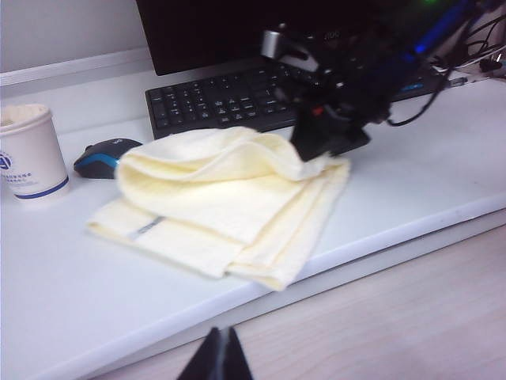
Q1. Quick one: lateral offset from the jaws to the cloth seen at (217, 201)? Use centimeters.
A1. 3.1 to the left

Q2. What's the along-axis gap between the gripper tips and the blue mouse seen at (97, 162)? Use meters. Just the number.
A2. 0.311

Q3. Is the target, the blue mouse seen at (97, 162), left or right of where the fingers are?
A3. left

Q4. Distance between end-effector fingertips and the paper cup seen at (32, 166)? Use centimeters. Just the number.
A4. 34.8

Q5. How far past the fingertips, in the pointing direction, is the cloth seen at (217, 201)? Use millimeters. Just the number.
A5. 213

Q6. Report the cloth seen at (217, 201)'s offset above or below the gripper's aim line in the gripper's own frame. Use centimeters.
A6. 8.5 down

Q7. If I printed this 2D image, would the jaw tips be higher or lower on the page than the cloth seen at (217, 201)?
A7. lower

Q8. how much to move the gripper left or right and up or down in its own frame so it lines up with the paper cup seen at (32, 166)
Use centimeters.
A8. 21.9 to the left, 7.4 down

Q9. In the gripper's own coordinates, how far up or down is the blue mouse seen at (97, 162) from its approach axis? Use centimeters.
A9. 9.3 down

